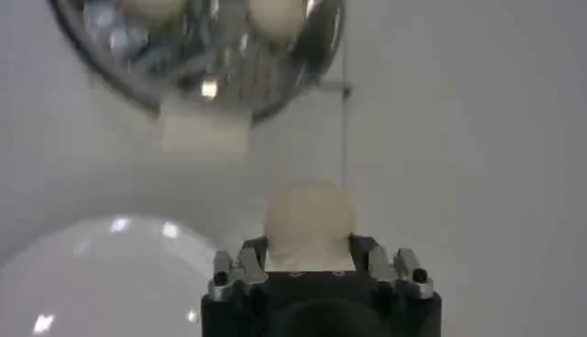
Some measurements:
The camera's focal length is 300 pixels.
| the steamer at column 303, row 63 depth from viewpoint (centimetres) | 36.1 |
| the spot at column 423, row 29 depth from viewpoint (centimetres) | 70.6 |
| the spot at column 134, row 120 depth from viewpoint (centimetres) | 42.1 |
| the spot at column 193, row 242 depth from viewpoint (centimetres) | 42.8 |
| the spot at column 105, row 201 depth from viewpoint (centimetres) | 39.1 |
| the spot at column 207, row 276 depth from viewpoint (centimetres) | 43.5 |
